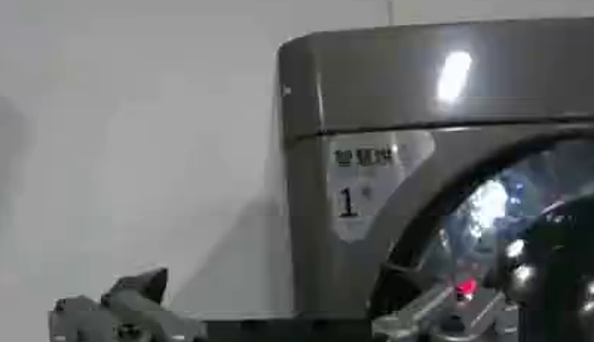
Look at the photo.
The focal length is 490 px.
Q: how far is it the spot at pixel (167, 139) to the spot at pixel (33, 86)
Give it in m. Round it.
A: Around 0.4 m.
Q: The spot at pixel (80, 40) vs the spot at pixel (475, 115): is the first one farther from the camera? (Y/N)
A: Y.
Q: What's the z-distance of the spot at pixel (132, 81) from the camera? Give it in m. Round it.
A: 1.4 m.
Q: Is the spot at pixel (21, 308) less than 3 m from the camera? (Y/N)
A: Y.
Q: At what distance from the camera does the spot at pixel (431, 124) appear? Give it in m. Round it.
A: 0.6 m or so.
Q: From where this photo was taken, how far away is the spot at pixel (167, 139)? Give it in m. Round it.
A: Maybe 1.4 m.
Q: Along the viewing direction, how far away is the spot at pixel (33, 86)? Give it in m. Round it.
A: 1.4 m or so.
